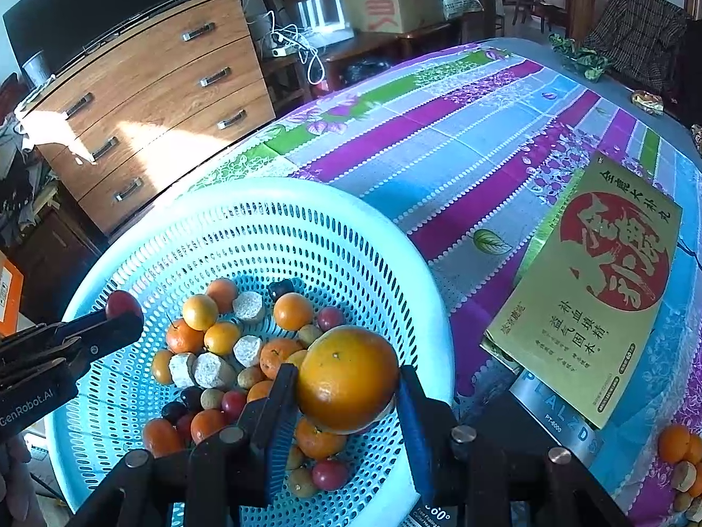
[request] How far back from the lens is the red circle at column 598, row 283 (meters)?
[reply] 0.198 m.
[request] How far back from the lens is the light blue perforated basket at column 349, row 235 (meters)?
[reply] 0.269 m.
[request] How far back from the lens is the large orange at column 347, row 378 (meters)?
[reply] 0.100 m.
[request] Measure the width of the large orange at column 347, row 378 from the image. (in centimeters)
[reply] 3.4 cm.
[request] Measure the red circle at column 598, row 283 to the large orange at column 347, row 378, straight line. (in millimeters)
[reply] 220 mm.
